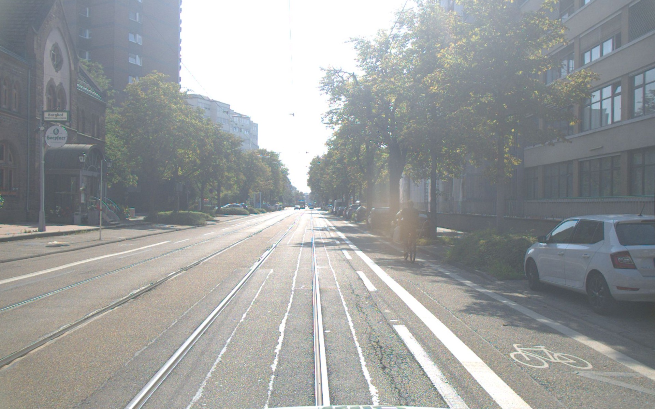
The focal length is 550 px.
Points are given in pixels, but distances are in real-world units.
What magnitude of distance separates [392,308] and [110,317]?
394cm

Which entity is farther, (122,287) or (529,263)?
(529,263)

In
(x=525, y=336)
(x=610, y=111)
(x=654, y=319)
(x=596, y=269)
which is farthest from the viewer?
(x=610, y=111)

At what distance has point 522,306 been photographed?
349 inches

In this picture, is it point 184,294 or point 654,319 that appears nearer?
point 654,319

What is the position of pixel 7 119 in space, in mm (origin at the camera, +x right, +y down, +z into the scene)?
(-15953, -3828, 27033)

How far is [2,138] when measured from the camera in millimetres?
26527

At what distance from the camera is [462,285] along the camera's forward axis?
37.2 ft

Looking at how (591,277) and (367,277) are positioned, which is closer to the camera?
(591,277)

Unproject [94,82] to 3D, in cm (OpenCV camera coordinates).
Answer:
(-1739, -824, 4014)

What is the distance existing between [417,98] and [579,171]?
68.8 feet

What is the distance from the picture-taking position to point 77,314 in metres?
7.56

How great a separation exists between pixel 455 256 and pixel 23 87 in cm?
2426

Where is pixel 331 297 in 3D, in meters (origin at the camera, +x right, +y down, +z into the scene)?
(-0.03, 1.53, 9.15)

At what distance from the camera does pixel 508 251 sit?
13.4 metres

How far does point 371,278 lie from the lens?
449 inches

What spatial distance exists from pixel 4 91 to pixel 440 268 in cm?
2351

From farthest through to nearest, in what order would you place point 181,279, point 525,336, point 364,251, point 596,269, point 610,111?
1. point 610,111
2. point 364,251
3. point 181,279
4. point 596,269
5. point 525,336

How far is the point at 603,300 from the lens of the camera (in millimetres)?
8433

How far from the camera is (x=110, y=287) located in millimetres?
9990

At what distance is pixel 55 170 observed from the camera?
29.9m

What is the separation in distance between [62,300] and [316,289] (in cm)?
418

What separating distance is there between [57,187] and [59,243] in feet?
42.5
